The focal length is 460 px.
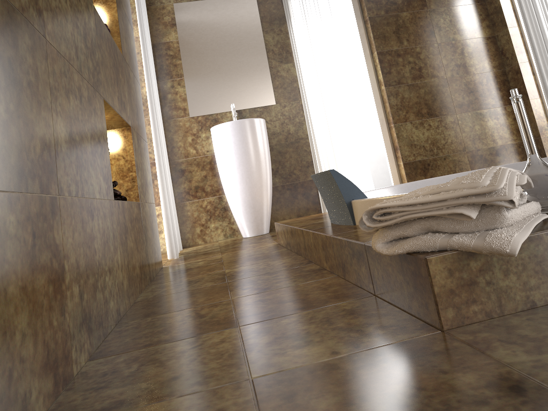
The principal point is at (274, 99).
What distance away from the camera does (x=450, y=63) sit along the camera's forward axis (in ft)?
14.7

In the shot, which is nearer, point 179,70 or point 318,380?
point 318,380

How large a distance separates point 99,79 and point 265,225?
2.31 metres

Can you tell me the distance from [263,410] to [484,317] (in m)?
0.43

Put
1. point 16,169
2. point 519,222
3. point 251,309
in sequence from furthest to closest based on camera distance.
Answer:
1. point 251,309
2. point 519,222
3. point 16,169

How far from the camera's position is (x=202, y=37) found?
13.8 ft

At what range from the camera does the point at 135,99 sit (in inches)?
98.7

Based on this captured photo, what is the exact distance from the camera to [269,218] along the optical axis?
3659 millimetres

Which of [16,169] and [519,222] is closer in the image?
[16,169]

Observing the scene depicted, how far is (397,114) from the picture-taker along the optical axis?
429 centimetres

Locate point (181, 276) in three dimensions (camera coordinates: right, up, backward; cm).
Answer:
(-41, -79, -206)

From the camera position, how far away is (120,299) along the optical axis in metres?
1.42

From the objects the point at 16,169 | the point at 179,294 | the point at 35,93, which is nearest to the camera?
the point at 16,169

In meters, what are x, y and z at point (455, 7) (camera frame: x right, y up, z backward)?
(1.81, 0.92, -4.63)

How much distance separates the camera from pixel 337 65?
14.2ft

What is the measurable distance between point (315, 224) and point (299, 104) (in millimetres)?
2231

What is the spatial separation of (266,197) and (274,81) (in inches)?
43.7

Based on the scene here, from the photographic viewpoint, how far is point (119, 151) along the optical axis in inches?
84.8

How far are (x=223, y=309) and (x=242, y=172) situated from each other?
2294mm

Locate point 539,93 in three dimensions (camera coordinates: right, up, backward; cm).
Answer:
(248, 5, -431)

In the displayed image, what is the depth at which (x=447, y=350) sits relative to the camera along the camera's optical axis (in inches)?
27.8

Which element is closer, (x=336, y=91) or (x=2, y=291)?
(x=2, y=291)

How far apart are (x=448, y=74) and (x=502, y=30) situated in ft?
2.30
